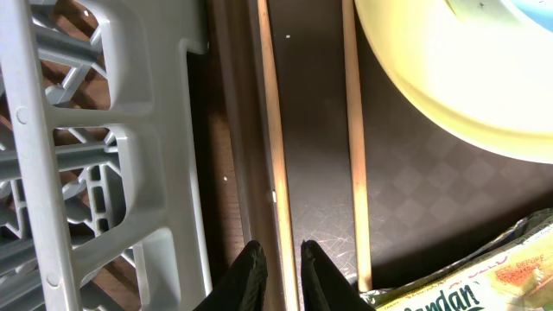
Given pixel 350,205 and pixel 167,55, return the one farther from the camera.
Pixel 350,205

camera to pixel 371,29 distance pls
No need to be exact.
Roughly 12 centimetres

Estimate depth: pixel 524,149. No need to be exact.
Roughly 12 centimetres

